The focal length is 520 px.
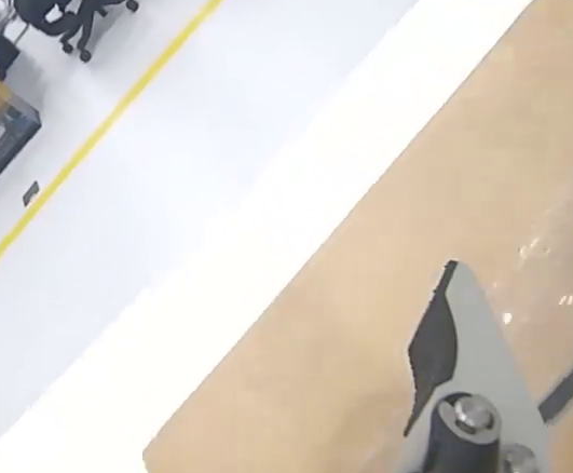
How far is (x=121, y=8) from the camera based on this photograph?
2799 mm

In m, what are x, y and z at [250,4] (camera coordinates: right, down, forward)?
(-0.136, -0.905, 2.022)

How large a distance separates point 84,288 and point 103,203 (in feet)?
1.237

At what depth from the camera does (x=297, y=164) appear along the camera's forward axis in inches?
21.39

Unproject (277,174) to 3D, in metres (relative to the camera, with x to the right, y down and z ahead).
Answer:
(-0.009, -0.065, 0.551)

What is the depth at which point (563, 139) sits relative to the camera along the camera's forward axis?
0.751 feet

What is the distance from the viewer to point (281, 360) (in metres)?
0.252

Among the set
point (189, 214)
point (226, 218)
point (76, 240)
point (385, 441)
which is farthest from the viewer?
point (76, 240)

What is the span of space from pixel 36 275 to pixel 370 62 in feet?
5.881

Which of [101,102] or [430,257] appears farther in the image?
[101,102]

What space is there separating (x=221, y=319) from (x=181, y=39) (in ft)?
6.537

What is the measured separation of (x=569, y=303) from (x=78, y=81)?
2.875 meters

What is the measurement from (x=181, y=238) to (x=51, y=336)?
61.7 centimetres

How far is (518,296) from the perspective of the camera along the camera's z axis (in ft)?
0.691

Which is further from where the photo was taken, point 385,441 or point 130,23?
point 130,23

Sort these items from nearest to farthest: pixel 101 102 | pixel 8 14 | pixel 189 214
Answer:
pixel 189 214 → pixel 101 102 → pixel 8 14

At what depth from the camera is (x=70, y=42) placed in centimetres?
284.9

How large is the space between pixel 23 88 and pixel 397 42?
129.93 inches

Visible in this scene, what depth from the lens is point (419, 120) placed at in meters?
0.487

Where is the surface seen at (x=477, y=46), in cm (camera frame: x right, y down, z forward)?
(16.7, -16.7, 49.0)

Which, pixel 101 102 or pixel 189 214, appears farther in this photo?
pixel 101 102

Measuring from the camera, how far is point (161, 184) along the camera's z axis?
5.828 ft

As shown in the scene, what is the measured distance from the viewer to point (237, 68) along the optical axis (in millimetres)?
1860
